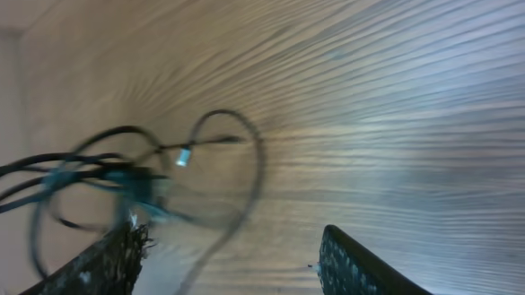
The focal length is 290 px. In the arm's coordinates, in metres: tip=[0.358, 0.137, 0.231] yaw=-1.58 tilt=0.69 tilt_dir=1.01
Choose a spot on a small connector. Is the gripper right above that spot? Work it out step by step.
Small connector: pixel (185, 152)
Where the gripper would land: (375, 151)
Error right in the picture ≈ -0.271 m
Error up in the picture ≈ -0.026 m
Picture right, in the arm's axes = (cos(yaw), sin(yaw)) = (cos(-1.58), sin(-1.58)) = (-0.009, -1.000)
Picture up, in the arm's axes = (-sin(yaw), cos(yaw)) = (1.000, -0.009)
Move = error right × picture right + error up × picture up = -0.271 × (-0.009, -1.000) + (-0.026) × (1.000, -0.009) = (-0.024, 0.271) m
New position = tip + move = (0.358, 0.137) + (-0.024, 0.271) = (0.334, 0.408) m
Distance to move = √((-0.024)² + 0.271²) = 0.272 m
Lined up (within 0.02 m)? 0.272 ≥ 0.02, so no
